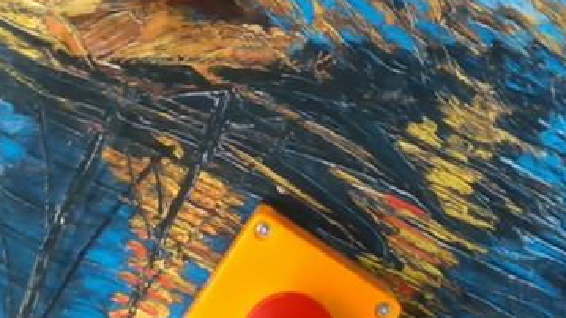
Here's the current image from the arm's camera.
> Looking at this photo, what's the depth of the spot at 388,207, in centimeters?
Its depth is about 37.5 cm.
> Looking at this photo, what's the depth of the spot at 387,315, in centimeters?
Its depth is about 31.5 cm.
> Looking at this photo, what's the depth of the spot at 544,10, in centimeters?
Its depth is about 36.7 cm.
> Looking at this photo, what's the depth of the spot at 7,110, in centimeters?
Its depth is about 37.1 cm.
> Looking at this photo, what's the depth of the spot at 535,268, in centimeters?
Its depth is about 37.7 cm.
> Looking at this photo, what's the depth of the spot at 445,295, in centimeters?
Its depth is about 37.8 cm.
